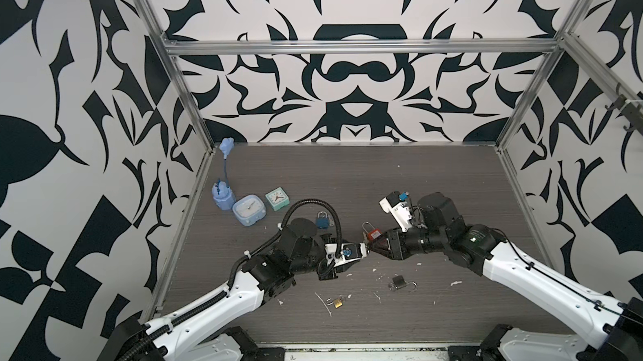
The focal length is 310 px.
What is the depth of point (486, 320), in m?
0.827
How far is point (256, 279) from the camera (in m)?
0.562
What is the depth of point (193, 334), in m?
0.459
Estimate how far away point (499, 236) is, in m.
0.560
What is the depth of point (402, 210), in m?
0.702
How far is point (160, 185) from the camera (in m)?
0.962
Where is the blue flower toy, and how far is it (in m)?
(224, 198), 0.999 m
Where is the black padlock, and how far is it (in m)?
(399, 282), 0.885 m
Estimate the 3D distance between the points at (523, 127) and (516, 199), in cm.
27.7
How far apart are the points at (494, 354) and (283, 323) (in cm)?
50.9
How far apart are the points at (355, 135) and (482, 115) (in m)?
0.499
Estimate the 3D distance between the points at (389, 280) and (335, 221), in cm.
39.0
